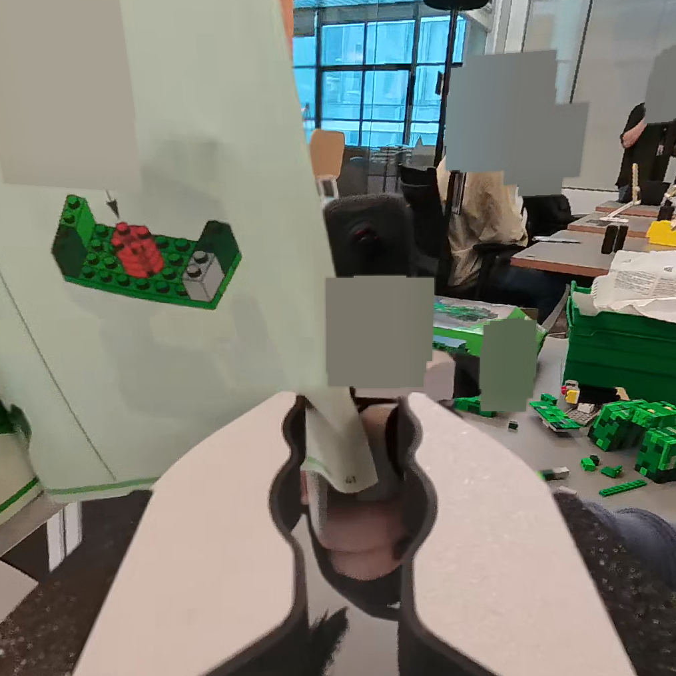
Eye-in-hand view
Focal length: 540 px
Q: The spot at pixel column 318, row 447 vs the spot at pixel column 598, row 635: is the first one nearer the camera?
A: Nope
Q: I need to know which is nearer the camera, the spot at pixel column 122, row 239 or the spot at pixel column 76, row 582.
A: The spot at pixel column 76, row 582
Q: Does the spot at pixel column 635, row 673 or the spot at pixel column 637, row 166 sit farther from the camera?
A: The spot at pixel column 637, row 166
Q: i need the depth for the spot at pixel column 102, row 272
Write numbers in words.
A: Six inches
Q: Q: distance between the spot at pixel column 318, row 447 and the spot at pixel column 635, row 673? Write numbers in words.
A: Four inches
